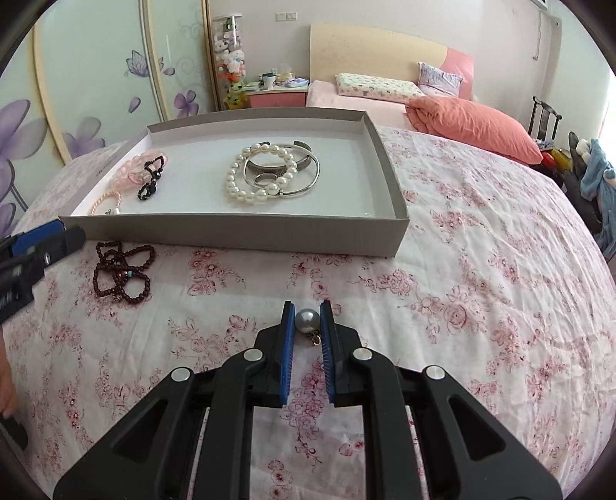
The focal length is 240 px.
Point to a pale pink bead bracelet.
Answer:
(133, 169)

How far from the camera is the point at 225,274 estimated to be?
0.145 m

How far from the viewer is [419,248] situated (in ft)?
0.520

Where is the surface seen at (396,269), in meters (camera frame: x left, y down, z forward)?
(-0.058, 0.013, 0.147)

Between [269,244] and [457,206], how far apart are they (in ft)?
0.575

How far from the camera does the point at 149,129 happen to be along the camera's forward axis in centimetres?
27.2

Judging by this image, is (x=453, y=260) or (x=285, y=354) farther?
(x=453, y=260)

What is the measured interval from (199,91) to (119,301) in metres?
2.051

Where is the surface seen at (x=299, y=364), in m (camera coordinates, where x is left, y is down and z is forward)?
(0.004, 0.058, 0.110)

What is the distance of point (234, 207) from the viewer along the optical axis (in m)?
0.184

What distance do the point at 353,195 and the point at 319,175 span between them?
0.040 metres

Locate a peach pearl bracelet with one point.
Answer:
(106, 204)

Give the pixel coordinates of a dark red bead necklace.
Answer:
(121, 275)

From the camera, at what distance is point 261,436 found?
3.36 inches

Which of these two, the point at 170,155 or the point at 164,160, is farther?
the point at 170,155

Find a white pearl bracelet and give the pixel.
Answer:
(262, 173)

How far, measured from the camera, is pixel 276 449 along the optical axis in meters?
0.081

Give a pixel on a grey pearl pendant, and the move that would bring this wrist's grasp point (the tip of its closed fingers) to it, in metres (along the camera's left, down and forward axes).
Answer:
(307, 320), offset (0.001, -0.001, -0.012)

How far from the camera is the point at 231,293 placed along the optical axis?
13.6 cm

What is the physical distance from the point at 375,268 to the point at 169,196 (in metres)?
0.195

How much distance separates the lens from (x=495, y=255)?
0.503 ft

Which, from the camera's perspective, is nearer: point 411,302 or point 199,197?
point 411,302

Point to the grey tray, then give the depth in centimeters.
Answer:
[246, 235], 14.2 centimeters
